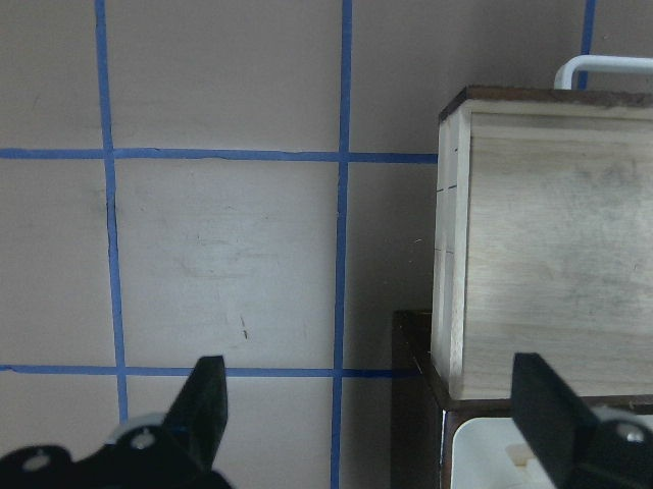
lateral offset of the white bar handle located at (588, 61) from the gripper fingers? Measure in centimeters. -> Around 17.0 centimeters to the right.
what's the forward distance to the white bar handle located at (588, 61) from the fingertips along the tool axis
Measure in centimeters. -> Roughly 22.5 centimeters ahead of the tips.
